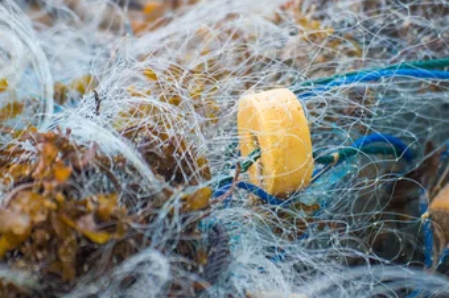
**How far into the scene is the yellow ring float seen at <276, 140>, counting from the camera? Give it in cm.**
77.7

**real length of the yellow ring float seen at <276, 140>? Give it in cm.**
7.3

